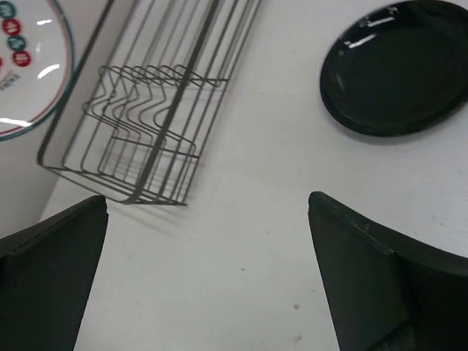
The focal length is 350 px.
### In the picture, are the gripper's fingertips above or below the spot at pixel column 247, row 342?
The gripper's fingertips appear above the spot at pixel column 247, row 342 in the picture.

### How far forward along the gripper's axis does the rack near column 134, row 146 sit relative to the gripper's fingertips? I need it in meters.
0.294 meters ahead.

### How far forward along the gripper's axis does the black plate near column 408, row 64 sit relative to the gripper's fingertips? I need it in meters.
0.206 meters ahead.

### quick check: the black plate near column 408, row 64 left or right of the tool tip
Right.

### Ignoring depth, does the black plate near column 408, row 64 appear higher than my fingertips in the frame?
Yes.

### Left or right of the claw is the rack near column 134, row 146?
Left, no doubt.

